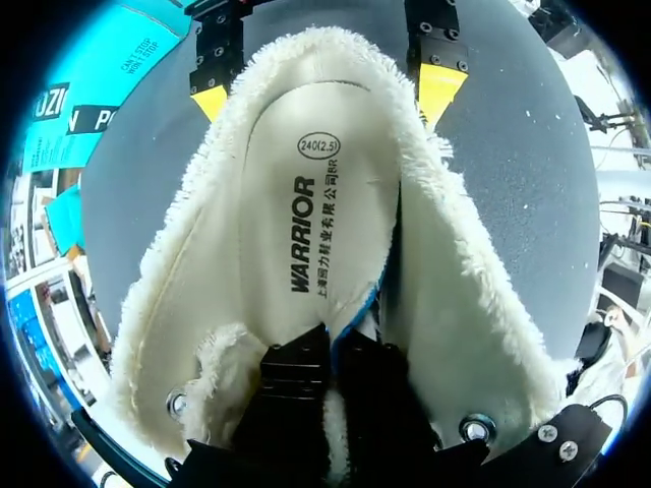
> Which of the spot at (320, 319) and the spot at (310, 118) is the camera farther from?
the spot at (320, 319)
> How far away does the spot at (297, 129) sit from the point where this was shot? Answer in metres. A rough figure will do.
0.08 m
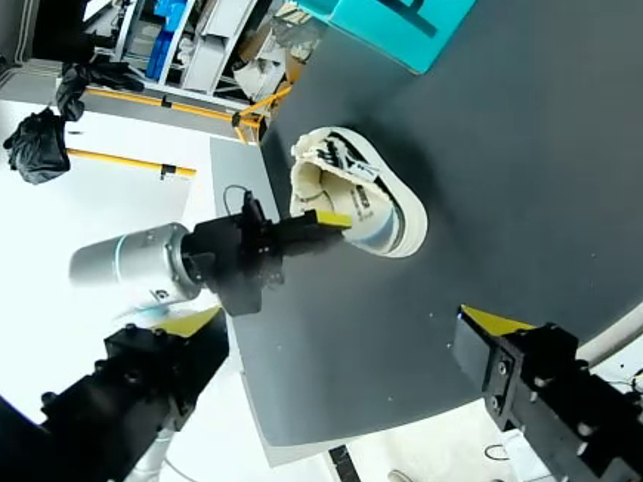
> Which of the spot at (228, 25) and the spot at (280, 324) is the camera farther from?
the spot at (228, 25)
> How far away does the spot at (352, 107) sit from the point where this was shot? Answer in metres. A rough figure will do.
0.46 m
